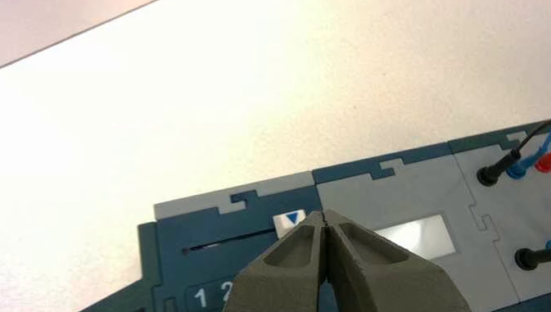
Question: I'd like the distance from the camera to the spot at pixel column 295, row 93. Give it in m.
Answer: 0.354 meters, roughly.

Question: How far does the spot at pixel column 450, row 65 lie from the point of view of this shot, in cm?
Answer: The depth is 37.3 centimeters.

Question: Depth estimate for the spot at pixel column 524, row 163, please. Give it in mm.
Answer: I'd estimate 220 millimeters.

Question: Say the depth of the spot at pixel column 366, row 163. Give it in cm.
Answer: I'd say 23.1 centimeters.

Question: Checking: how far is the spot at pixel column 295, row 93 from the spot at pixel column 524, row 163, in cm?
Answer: About 20.6 centimeters.

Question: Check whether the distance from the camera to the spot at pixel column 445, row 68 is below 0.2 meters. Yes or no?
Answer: No.

